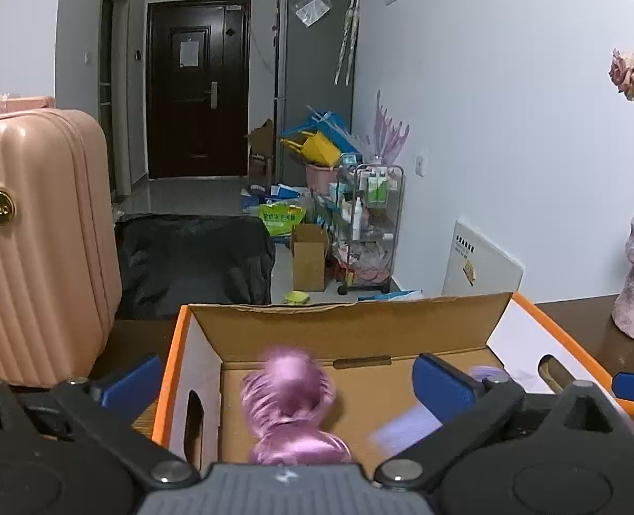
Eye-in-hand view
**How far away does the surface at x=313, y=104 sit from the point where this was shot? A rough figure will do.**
2.72 m.

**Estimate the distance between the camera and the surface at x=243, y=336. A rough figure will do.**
0.34 m.

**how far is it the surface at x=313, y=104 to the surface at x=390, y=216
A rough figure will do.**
1.22 m.

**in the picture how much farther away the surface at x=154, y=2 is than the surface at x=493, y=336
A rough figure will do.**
3.14 m.

